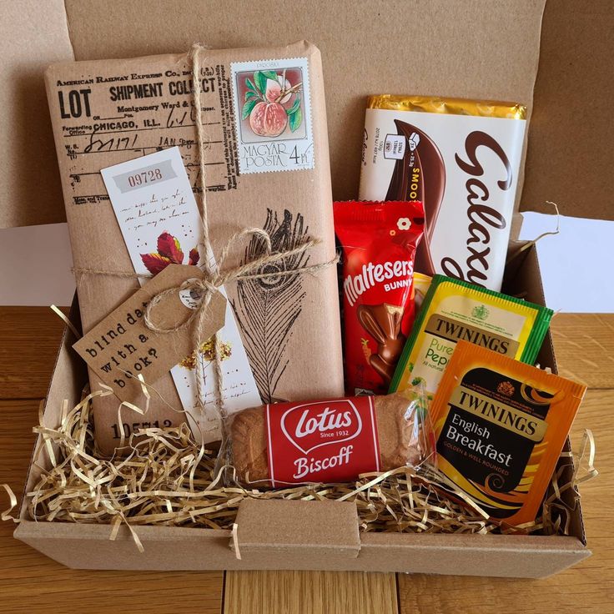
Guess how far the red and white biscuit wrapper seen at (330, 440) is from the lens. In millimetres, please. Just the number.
386
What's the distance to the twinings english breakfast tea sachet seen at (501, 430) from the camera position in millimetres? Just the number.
394
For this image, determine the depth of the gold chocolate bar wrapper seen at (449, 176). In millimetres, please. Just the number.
431
